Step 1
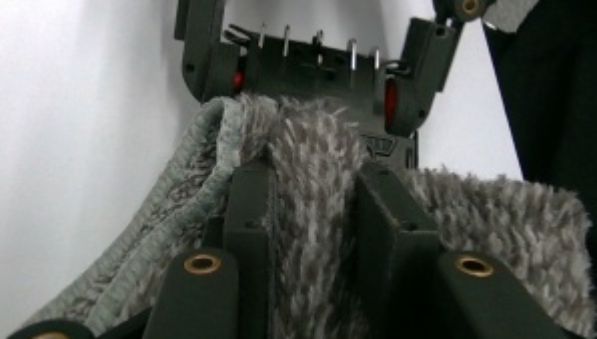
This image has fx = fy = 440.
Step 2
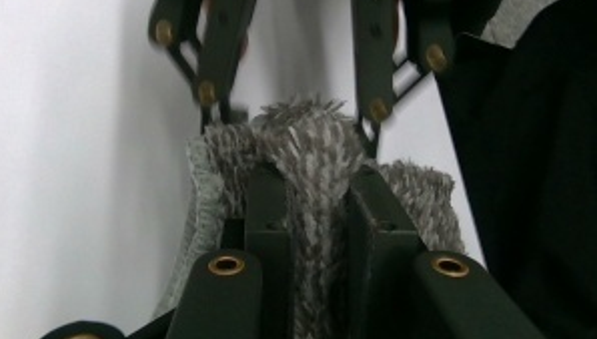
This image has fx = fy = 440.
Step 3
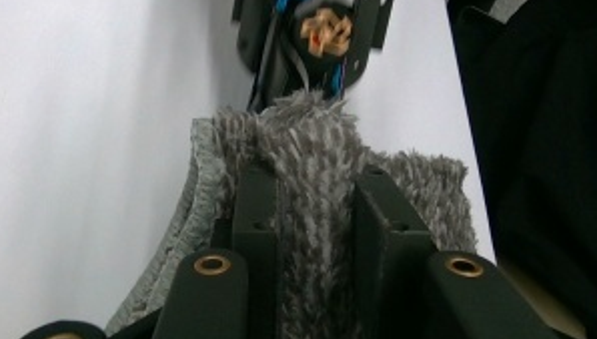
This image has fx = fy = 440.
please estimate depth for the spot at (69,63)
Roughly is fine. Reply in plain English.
The camera's distance to the spot at (69,63) comes out to 0.20m.

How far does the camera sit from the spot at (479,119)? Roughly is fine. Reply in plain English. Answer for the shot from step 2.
The depth at the spot at (479,119) is 0.32m.

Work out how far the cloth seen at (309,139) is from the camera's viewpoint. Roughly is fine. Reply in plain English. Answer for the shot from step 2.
The depth at the cloth seen at (309,139) is 0.10m.

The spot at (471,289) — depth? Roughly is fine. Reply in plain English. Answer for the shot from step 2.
The estimated depth of the spot at (471,289) from the camera is 0.07m.

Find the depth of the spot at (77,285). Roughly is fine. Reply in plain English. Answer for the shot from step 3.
The picture puts the spot at (77,285) at a depth of 0.17m.

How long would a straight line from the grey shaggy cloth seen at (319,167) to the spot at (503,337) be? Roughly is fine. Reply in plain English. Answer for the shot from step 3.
In the real scene, the grey shaggy cloth seen at (319,167) and the spot at (503,337) are separated by 0.05m, point to point.

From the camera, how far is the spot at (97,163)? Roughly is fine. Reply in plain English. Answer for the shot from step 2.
Seen from the camera, the spot at (97,163) lies at a depth of 0.19m.

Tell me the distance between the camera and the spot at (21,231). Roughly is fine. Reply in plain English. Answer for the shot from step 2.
The camera is separated from the spot at (21,231) by 0.18m.

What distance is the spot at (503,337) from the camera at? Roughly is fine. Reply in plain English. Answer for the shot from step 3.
The camera's distance to the spot at (503,337) comes out to 0.06m.

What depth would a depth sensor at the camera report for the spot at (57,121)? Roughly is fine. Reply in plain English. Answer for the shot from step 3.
The spot at (57,121) is at a depth of 0.19m.

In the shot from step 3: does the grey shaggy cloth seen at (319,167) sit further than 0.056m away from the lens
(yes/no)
yes

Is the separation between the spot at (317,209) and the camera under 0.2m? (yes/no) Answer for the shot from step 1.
yes

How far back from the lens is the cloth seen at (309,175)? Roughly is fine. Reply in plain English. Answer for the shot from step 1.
The cloth seen at (309,175) sits 0.09m from the camera.

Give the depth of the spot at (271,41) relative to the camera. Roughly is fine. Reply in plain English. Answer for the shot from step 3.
From where the picture was taken, the spot at (271,41) is about 0.15m away.

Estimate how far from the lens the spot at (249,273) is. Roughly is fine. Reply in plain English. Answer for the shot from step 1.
The z-distance from the camera to the spot at (249,273) is 0.07m.

